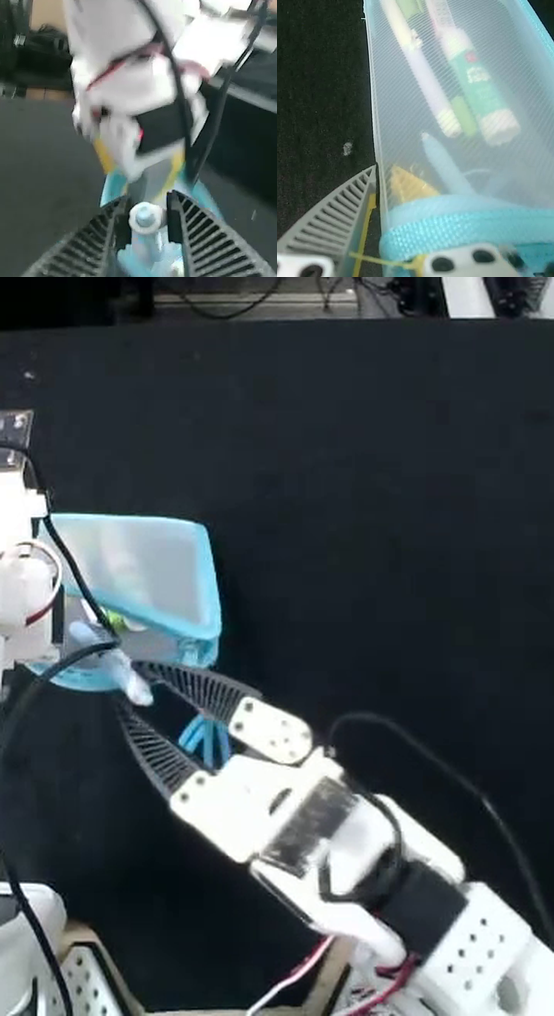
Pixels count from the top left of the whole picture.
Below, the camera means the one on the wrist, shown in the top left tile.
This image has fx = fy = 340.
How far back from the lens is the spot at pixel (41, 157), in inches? 18.6 inches
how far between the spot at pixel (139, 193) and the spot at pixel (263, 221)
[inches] 13.4 inches
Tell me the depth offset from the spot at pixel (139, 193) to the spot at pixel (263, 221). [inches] 11.1 inches
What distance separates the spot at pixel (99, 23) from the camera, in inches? 5.5 inches
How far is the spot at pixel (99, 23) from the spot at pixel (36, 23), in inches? 85.8 inches
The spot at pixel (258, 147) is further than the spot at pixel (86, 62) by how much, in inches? 20.3 inches
